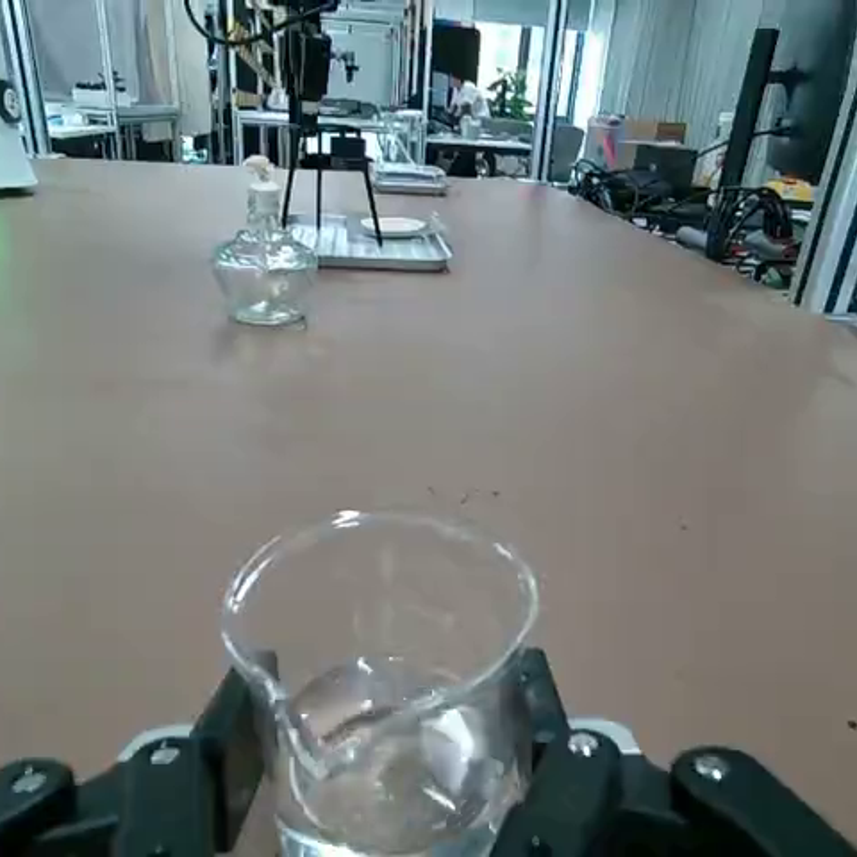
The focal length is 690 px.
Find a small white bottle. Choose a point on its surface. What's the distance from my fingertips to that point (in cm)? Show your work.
Where the fingertips would meet: at (396, 673), depth ≈ 15.6 cm
Small white bottle: at (263, 268), depth ≈ 48.6 cm
Forward = object depth - fingertip depth = 48.6 - 15.6 = 33.0 cm
Right of the fingertips ≈ -11.2 cm
Down from the fingertips ≈ -16.9 cm
Total distance = √(forward² + right² + down²) = √(33.0² + (-11.2)² + (-16.9)²) = 38.7 cm
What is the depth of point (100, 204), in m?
0.974
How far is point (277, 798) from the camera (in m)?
0.152
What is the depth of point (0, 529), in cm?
26.1
